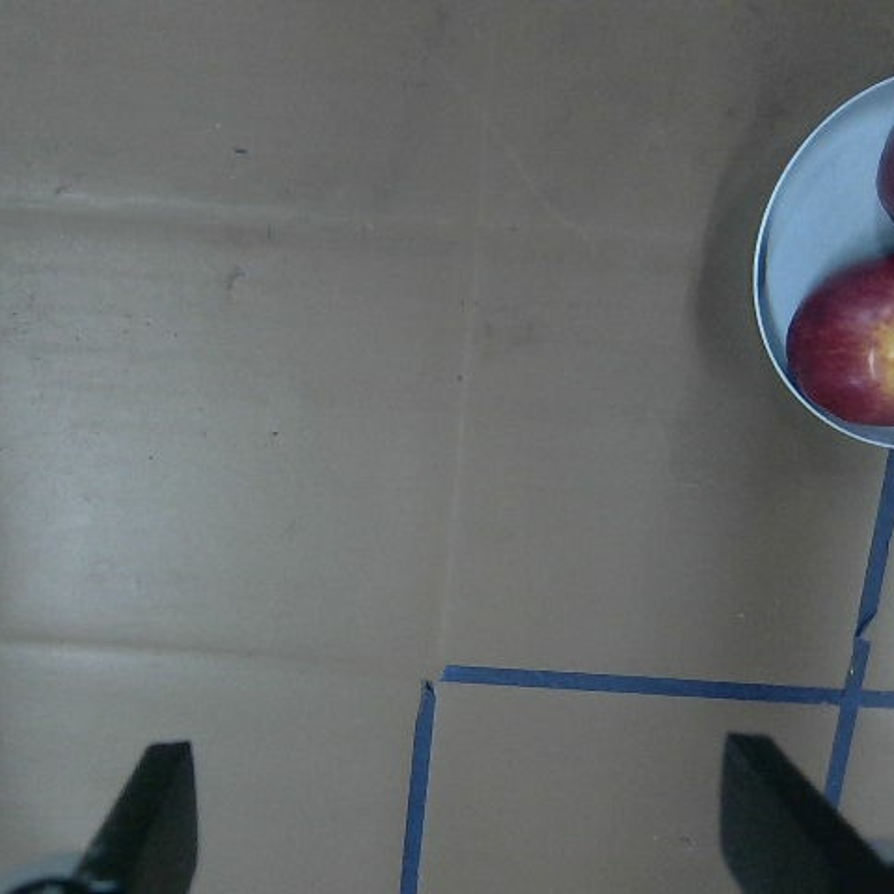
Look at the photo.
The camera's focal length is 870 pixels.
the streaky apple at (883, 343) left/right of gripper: Right
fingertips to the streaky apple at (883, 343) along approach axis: 228 millimetres
